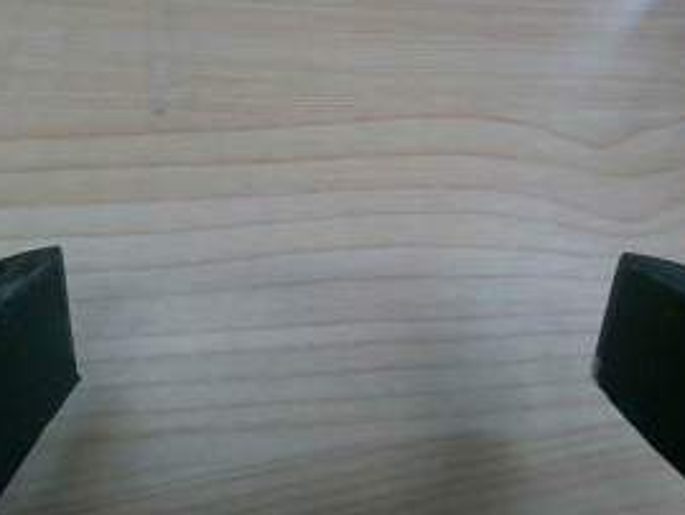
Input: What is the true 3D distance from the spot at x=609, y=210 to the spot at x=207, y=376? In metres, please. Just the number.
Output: 0.108
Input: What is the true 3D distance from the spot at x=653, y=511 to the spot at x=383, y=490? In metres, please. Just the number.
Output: 0.051
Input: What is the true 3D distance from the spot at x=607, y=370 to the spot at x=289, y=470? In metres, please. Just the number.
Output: 0.056
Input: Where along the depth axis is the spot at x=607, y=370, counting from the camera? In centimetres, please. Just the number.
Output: 9.3
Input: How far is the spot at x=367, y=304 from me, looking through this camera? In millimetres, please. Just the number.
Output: 121
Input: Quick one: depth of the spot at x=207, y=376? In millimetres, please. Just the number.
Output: 107
